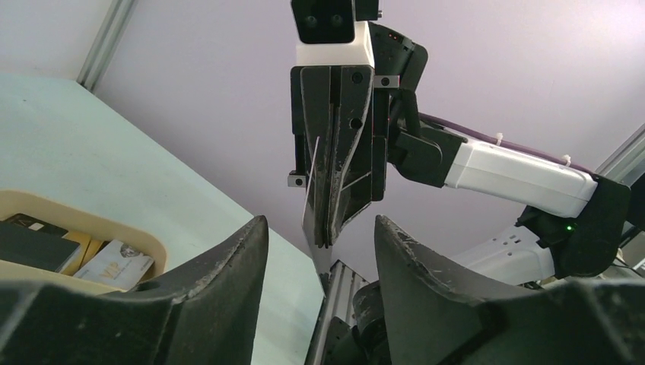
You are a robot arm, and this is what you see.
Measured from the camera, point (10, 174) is 40.8 cm away.
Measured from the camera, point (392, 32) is 28.7 cm away.
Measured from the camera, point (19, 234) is 32.5 cm away.
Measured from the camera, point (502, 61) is 63.7 cm away.
